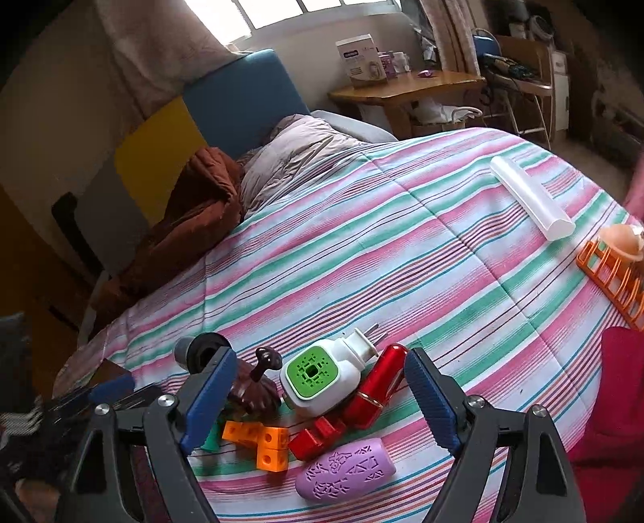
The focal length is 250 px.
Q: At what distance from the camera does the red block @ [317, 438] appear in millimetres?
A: Close to 151 millimetres.
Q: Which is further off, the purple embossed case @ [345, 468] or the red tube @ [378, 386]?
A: The farther one is the red tube.
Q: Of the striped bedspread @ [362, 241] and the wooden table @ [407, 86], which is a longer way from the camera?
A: It would be the wooden table.
